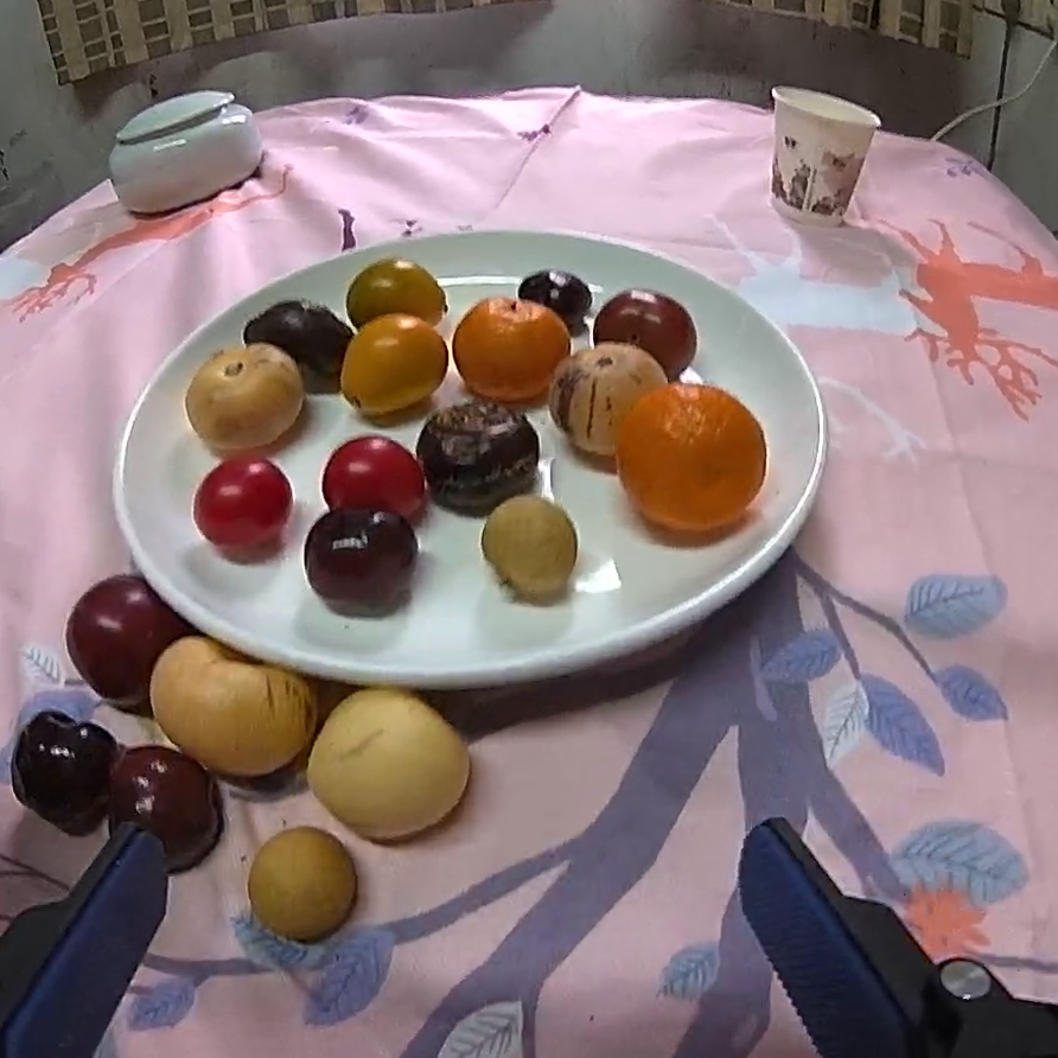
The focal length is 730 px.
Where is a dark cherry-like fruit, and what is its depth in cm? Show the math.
Position in the image: (362, 561)
Opposite edges: (304, 559), (415, 565)
Apparent size = √((415 − 304)² + (565 − 559)²) = 111 px
Real size ≈ 3.3 cm
Distance from the camera = focal length × real size / apparent size = 730 × 3.3 / 111 = 21.7 cm
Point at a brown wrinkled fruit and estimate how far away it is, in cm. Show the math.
Position in the image: (477, 454)
Opposite edges: (423, 475), (537, 434)
Apparent size = √((537 − 423)² + (475 − 434)²) = 121 px
Real size ≈ 4.0 cm
Distance from the camera = focal length × real size / apparent size = 730 × 4.0 / 121 = 24.1 cm
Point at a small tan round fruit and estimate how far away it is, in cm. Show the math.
Position in the image: (528, 547)
Opposite edges: (495, 577), (574, 524)
Apparent size = √((574 − 495)² + (577 − 524)²) = 95 px
Real size ≈ 2.7 cm
Distance from the camera = focal length × real size / apparent size = 730 × 2.7 / 95 = 20.7 cm
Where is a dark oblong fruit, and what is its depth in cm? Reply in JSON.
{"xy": [303, 333], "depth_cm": 27.1}
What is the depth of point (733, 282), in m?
0.33
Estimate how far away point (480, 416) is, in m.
0.24
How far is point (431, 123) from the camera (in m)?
0.55
